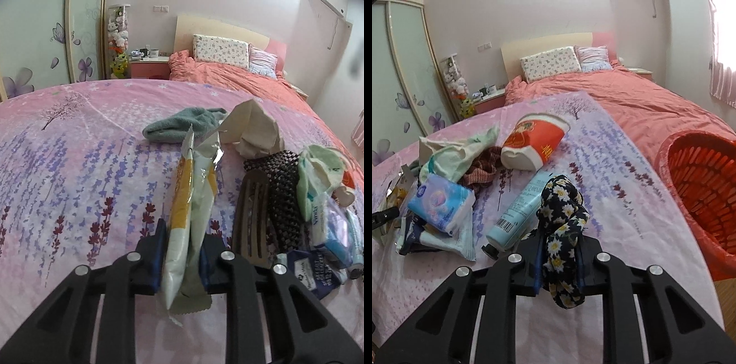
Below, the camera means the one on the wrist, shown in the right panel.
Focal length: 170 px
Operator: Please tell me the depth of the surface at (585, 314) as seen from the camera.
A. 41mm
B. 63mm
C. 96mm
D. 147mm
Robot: C. 96mm
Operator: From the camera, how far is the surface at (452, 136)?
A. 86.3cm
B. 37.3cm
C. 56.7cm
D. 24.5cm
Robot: B. 37.3cm
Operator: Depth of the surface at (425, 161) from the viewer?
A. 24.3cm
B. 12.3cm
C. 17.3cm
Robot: A. 24.3cm
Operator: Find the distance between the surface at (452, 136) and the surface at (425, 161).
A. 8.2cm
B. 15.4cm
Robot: B. 15.4cm
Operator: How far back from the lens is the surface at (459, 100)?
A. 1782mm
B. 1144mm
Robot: A. 1782mm
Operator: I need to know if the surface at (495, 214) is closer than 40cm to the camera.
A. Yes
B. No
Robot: A. Yes
